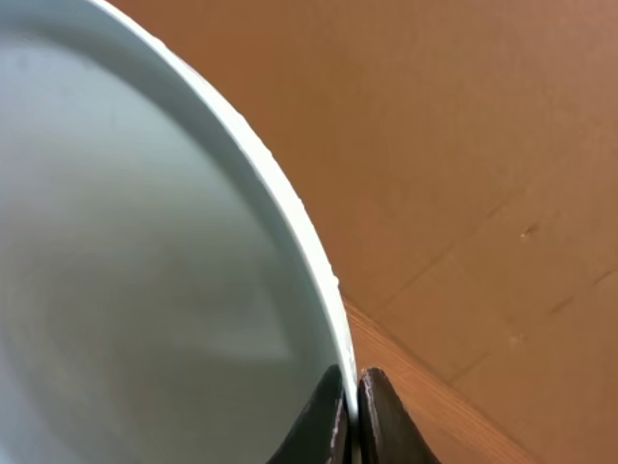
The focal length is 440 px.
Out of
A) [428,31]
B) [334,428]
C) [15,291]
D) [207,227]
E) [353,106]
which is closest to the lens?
[334,428]

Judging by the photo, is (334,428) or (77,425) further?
(77,425)

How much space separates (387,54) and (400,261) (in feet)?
0.812

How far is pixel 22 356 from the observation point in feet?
0.469

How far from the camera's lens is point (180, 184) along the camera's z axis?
10.7cm

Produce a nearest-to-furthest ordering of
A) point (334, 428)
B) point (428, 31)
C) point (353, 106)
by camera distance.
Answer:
1. point (334, 428)
2. point (428, 31)
3. point (353, 106)

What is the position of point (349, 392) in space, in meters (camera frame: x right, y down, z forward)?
(0.008, 0.030, 0.081)

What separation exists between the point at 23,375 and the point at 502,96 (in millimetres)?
443

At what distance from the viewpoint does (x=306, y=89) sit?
506 millimetres

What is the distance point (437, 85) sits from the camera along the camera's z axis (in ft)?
1.476

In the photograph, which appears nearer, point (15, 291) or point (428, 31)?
point (15, 291)

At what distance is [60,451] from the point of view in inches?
5.83

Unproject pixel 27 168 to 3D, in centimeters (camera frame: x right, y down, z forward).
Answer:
(-7.3, -1.7, 12.2)

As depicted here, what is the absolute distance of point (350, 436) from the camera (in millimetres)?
76

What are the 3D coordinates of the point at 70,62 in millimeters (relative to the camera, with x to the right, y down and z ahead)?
(-56, -40, 109)

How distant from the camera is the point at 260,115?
0.542 m

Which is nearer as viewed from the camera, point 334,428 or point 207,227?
point 334,428

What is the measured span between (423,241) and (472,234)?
0.059 meters

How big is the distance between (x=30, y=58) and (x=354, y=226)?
0.463m

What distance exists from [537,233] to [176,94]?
47.2cm

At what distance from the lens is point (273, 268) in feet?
0.334

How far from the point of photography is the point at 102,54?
0.345ft

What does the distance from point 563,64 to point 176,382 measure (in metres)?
0.441
